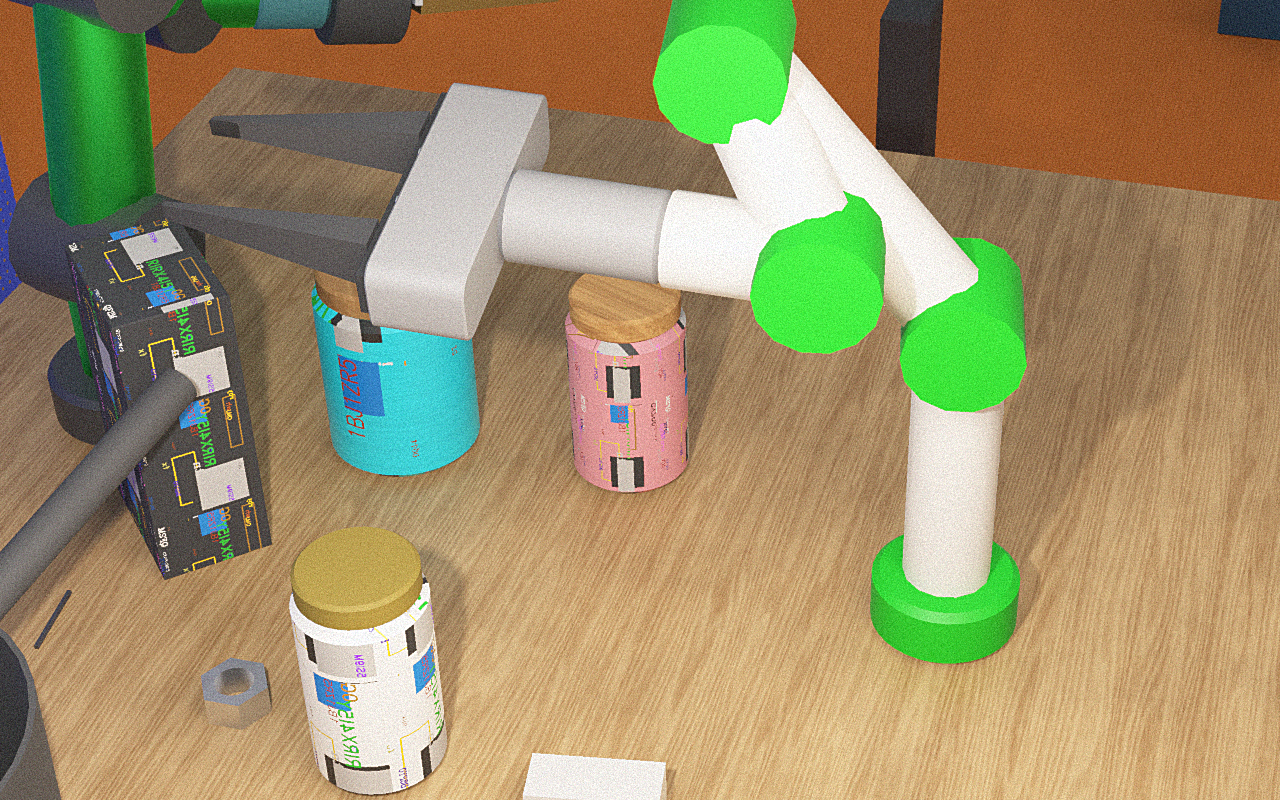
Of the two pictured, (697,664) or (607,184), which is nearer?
(607,184)

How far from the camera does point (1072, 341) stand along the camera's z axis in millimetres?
1353

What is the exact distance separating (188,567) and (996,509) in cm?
45.2

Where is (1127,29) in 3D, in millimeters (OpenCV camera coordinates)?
(780, -593, 3472)

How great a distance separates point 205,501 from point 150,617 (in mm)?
69

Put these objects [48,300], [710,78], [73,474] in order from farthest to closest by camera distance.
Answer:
1. [48,300]
2. [73,474]
3. [710,78]

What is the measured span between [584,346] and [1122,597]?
31.9 cm

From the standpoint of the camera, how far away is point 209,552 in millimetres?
1199

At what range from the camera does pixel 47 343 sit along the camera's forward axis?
138.7 centimetres

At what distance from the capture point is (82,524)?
105.6 cm

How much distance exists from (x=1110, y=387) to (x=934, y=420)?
0.298m

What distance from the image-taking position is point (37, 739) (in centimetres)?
95.1

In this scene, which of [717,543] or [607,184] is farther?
[717,543]

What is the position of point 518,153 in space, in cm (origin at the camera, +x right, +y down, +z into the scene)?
(-5.7, -11.5, 100.9)

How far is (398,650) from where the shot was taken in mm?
1006

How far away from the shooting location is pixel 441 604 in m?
1.172

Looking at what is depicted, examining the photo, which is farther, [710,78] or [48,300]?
[48,300]

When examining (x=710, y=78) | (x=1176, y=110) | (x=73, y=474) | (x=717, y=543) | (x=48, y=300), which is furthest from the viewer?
(x=1176, y=110)

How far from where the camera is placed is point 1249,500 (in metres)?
1.222

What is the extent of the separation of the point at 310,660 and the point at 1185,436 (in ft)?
1.800

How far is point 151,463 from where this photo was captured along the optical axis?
115.0 centimetres

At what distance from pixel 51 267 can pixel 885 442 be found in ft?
1.615

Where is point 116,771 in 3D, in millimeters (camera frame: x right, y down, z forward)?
(-260, 185, 1079)
